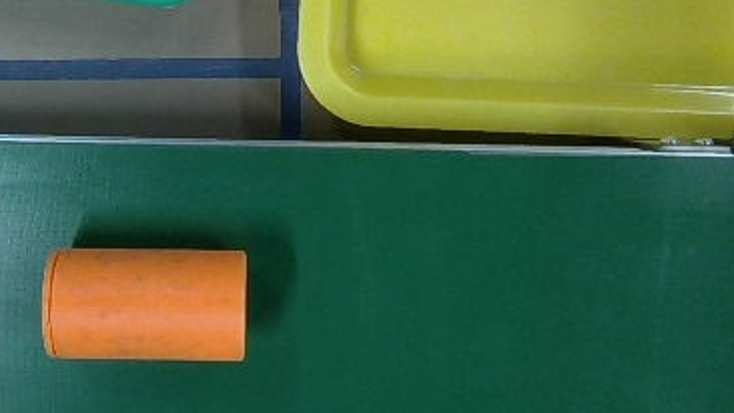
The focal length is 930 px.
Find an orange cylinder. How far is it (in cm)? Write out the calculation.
Location: (115, 303)
Endpoints: (43, 304), (245, 304)
Apparent size = 245 - 43 = 202 px
Actual size ≈ 8.0 cm
Distance = focal length × actual size / apparent size = 930 × 8.0 / 202 = 36.8 cm
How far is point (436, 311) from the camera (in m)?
0.40
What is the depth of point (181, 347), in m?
0.37
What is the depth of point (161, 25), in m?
0.46
